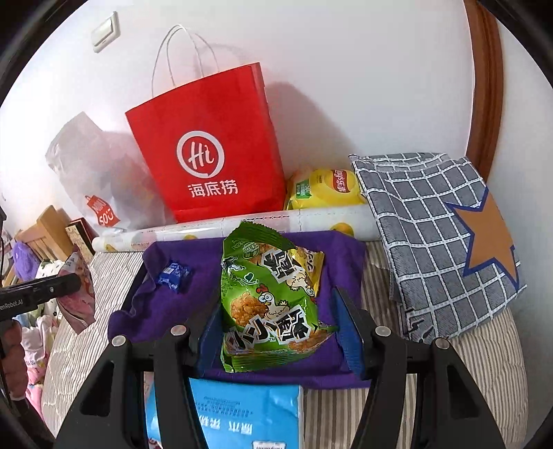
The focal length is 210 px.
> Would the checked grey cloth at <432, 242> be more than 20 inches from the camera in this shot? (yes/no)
No
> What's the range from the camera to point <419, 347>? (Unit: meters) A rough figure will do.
~0.06 meters
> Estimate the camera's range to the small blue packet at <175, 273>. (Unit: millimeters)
~305 millimeters
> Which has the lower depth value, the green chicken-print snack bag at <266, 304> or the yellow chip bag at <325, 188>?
The green chicken-print snack bag
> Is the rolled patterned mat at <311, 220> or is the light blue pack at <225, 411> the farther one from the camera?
The rolled patterned mat
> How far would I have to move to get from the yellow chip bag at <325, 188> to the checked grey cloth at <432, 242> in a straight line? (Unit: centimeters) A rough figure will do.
~21 centimeters
